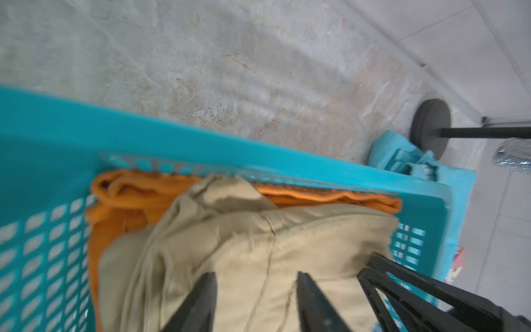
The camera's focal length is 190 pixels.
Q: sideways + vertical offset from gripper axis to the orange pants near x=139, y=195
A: Left: 8.0 centimeters, then up: 1.9 centimeters
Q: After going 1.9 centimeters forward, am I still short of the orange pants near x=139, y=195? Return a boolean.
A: True
